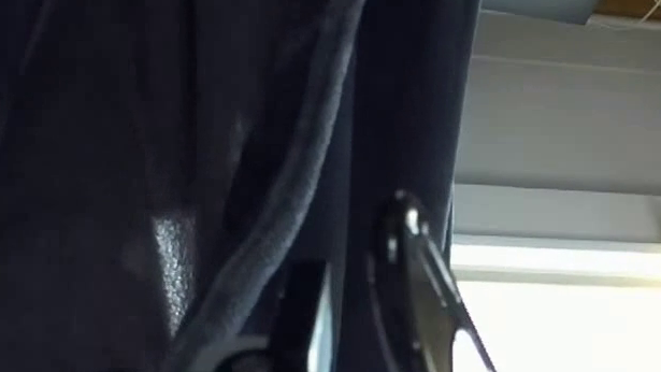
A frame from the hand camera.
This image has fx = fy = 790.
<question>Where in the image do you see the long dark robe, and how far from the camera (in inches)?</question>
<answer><73, 85>, 16.5 inches</answer>
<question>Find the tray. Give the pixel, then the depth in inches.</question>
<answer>tray not visible</answer>
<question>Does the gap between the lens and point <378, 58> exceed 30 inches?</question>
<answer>no</answer>
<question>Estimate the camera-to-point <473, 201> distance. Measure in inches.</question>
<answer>54.0 inches</answer>
